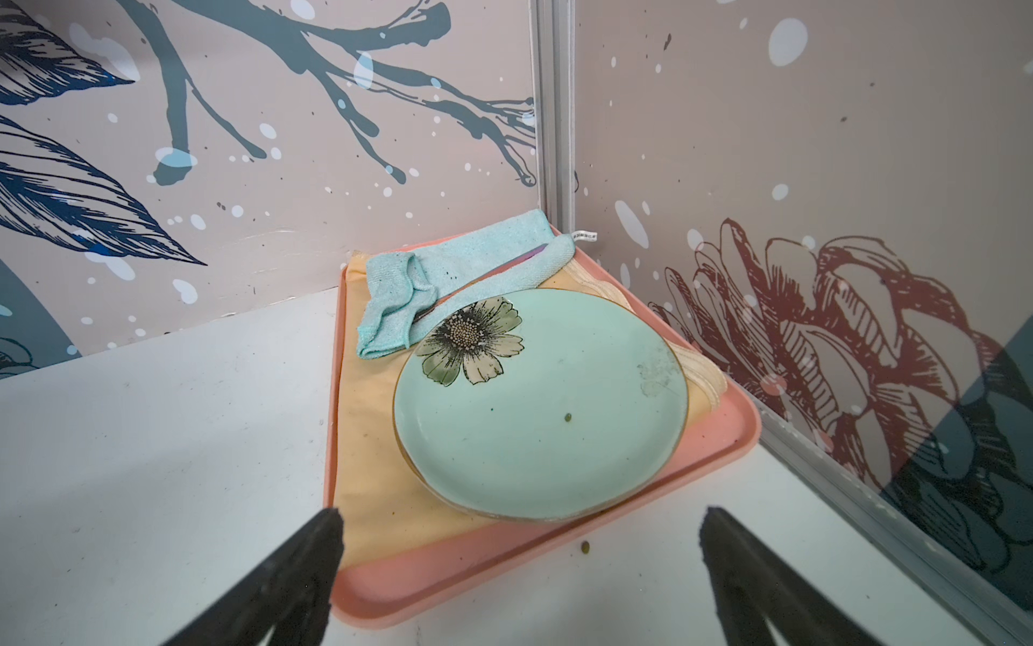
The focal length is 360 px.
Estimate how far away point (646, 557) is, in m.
0.18
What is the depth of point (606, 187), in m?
0.43
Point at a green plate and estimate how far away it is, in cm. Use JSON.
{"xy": [536, 409], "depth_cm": 24.7}
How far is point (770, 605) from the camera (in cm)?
6.6
